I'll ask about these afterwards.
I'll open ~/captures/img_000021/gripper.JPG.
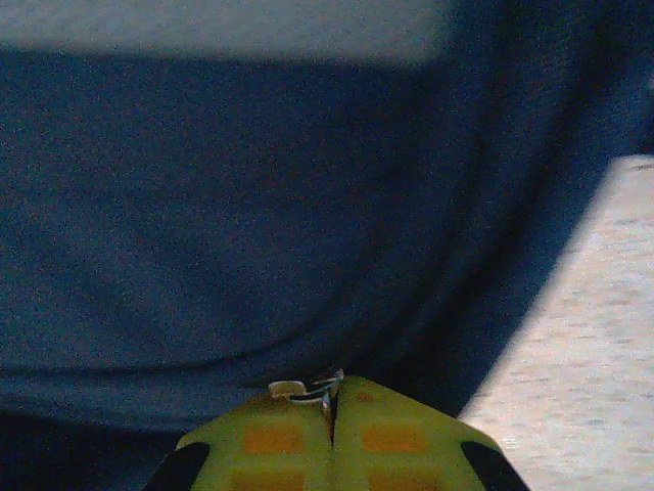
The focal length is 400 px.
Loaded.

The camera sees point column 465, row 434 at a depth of 65 mm.
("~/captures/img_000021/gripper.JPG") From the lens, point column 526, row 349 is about 158 mm away.
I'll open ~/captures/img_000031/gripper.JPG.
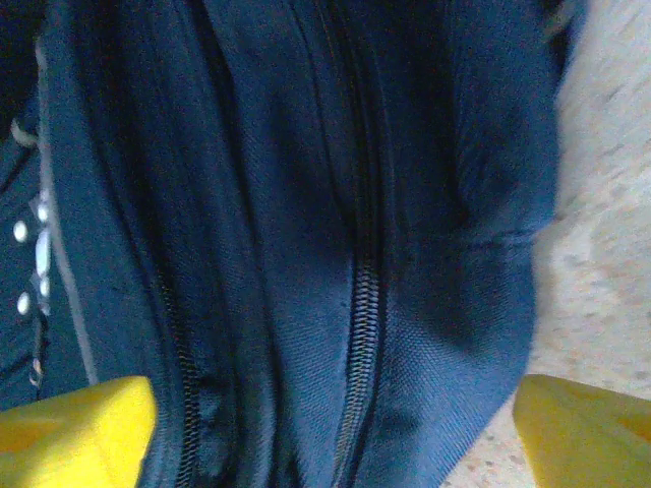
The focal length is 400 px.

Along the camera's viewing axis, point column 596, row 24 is 126 mm out.
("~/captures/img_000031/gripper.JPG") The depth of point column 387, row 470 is 117 mm.
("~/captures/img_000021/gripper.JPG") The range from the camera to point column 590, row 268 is 149 mm.
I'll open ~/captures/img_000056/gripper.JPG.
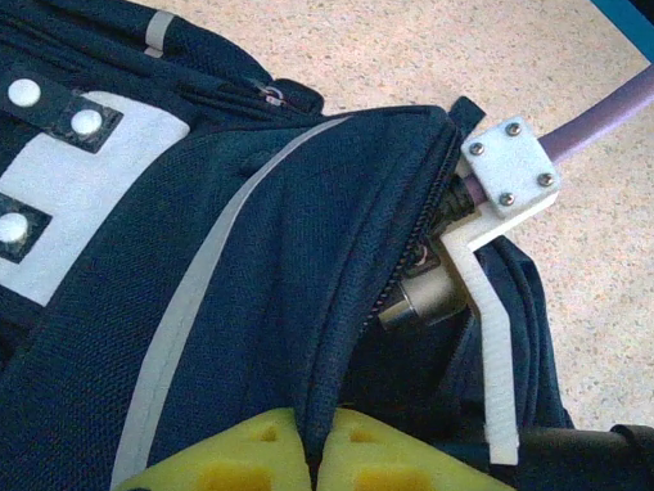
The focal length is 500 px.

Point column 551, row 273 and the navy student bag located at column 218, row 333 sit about 311 mm from each other.
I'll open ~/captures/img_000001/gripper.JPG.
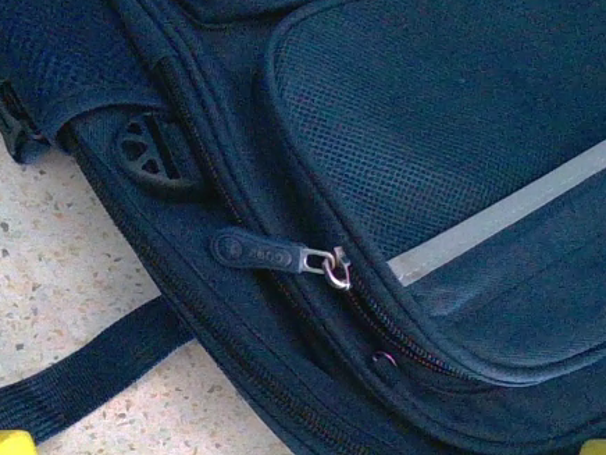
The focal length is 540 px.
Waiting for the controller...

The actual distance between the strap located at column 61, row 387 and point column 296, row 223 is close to 114 mm.
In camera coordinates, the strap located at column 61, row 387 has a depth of 203 mm.
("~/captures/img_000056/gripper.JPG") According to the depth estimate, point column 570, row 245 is 376 mm from the camera.
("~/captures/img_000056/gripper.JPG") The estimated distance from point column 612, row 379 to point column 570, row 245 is 98 mm.
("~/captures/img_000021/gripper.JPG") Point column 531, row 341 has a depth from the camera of 157 mm.
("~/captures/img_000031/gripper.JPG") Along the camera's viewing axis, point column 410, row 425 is 114 mm out.
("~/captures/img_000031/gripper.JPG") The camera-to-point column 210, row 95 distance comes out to 114 mm.
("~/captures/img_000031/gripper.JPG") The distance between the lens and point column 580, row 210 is 128 mm.
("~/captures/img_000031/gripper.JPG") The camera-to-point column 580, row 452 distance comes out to 70 mm.
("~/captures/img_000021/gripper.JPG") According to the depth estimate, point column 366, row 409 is 74 mm from the camera.
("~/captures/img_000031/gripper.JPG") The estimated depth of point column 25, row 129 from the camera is 314 mm.
